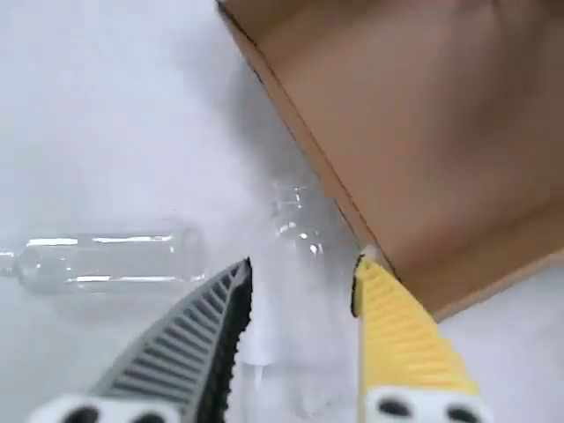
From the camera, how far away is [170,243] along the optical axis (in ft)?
0.76

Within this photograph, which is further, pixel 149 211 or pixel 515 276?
pixel 149 211

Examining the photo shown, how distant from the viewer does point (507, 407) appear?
0.21 metres

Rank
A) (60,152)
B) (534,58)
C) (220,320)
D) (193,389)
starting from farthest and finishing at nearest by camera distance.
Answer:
1. (60,152)
2. (534,58)
3. (220,320)
4. (193,389)

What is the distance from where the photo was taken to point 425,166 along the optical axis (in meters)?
0.20

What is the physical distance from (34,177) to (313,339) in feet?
0.64

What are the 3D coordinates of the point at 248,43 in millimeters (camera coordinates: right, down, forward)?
(-16, -81, 194)

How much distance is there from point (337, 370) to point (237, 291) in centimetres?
13.4

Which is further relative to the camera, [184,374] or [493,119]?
[493,119]

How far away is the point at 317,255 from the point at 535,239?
0.332ft

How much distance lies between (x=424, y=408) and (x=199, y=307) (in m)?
0.06

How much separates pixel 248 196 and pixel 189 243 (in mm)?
45

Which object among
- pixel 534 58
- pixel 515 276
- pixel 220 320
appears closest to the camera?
pixel 220 320

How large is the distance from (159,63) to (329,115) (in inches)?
3.95

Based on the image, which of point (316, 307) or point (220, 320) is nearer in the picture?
point (220, 320)

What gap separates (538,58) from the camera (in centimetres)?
19.1

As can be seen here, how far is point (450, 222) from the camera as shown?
0.20m

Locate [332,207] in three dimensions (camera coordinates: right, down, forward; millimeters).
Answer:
(27, -1, 214)

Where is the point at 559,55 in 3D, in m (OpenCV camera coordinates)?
(0.132, -0.074, 0.189)

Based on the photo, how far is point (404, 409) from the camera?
0.246 feet

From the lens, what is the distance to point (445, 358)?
8.6cm

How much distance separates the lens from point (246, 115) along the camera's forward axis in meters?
0.22

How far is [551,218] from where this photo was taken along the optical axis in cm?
17.8
